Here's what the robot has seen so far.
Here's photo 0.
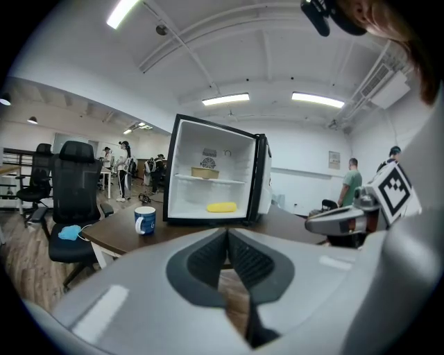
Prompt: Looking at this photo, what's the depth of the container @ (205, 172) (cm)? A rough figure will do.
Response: 49 centimeters

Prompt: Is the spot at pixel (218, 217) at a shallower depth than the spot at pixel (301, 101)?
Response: yes

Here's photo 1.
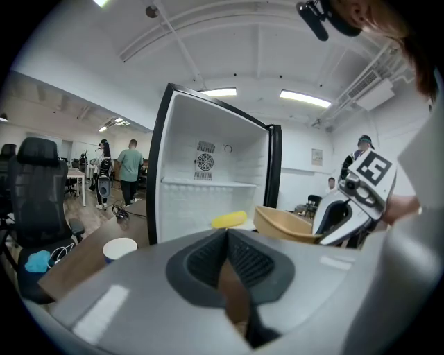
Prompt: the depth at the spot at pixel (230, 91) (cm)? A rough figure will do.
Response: 197 centimeters

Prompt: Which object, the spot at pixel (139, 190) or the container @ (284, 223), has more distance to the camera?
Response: the spot at pixel (139, 190)

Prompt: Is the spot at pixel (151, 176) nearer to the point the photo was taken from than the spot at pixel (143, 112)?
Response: yes

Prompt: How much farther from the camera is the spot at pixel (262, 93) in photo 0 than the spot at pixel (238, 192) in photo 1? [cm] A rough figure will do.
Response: 185 centimeters

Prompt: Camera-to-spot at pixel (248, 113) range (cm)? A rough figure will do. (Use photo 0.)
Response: 336 centimeters

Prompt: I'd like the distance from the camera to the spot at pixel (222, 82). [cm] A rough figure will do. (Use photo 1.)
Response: 220 centimeters

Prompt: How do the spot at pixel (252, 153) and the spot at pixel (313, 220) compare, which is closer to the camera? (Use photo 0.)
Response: the spot at pixel (313, 220)

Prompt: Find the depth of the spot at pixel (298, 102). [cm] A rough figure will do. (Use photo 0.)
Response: 226 centimeters

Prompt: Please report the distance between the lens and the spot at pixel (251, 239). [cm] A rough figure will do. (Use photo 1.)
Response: 8 centimeters

